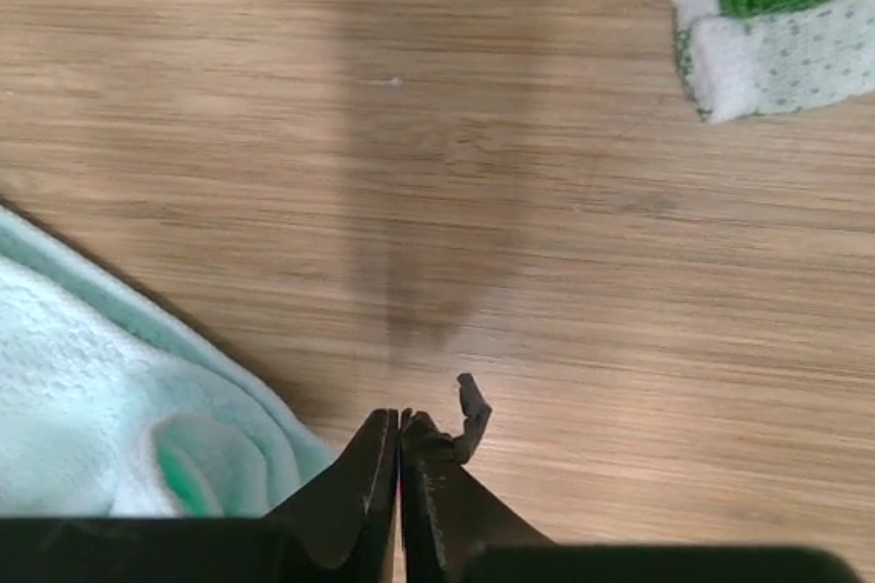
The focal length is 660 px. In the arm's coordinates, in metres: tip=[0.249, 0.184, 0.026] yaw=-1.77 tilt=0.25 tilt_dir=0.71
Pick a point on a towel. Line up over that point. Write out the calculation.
Towel: pixel (37, 390)
Where the gripper would land: (410, 376)
Error right in the image ≈ -0.097 m
Error up in the image ≈ -0.010 m
Image right, in the arm's axes = (cos(yaw), sin(yaw)) = (cos(-1.77), sin(-1.77)) = (-0.198, -0.980)
Image up, in the arm's axes = (-sin(yaw), cos(yaw)) = (0.980, -0.198)
Move = error right × image right + error up × image up = -0.097 × (-0.198, -0.980) + (-0.010) × (0.980, -0.198) = (0.009, 0.097) m
Target = tip + move = (0.249, 0.184) + (0.009, 0.097) = (0.258, 0.281) m
Distance to move = √(0.009² + 0.097²) = 0.097 m
Lined up to begin with (within 0.02 m)? 0.097 ≥ 0.02, so no
